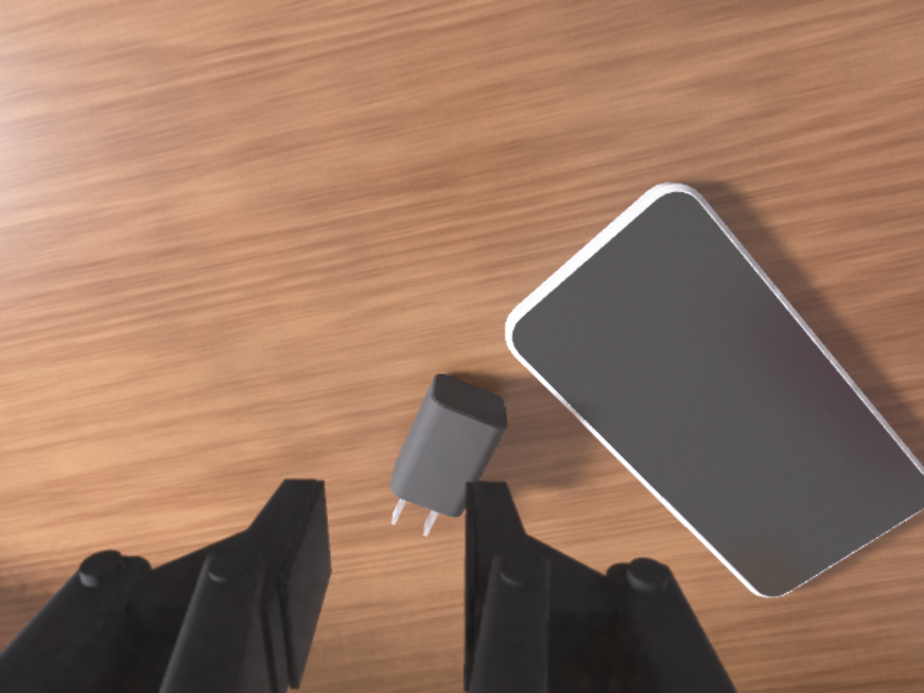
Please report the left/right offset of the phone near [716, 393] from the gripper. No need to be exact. right 10 cm
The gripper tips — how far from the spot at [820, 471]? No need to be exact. 19 cm
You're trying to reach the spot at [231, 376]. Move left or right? left
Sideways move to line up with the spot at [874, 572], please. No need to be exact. right 18 cm
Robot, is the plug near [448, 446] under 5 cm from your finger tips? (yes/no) no
